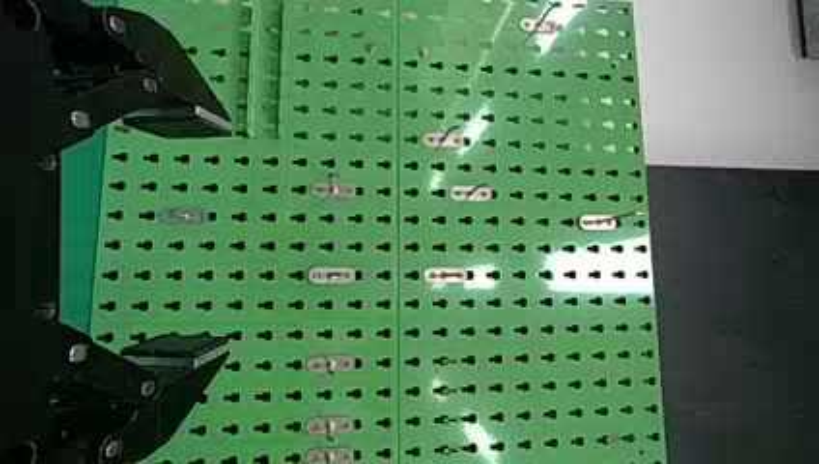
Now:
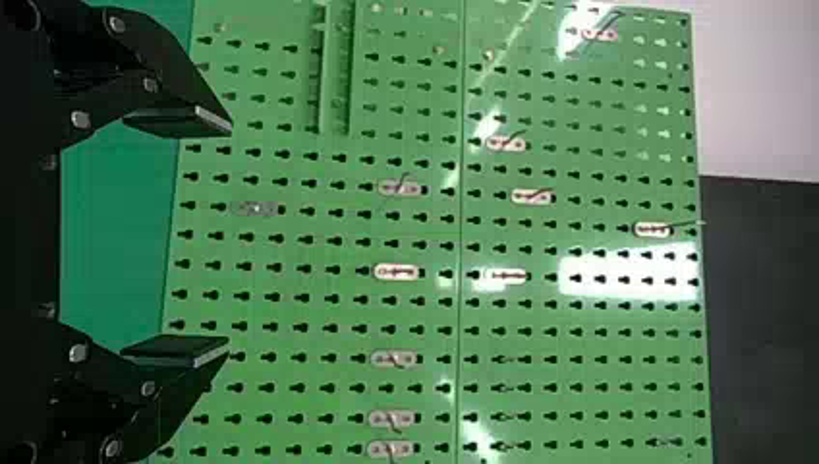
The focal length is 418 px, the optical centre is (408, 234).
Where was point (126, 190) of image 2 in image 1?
hidden
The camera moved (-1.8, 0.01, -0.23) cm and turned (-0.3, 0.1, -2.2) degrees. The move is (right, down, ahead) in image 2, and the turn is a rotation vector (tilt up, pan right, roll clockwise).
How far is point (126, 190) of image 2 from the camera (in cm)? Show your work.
Match in image 1: hidden, so can't triangulate
Depth by eye ≈ 76.6 cm
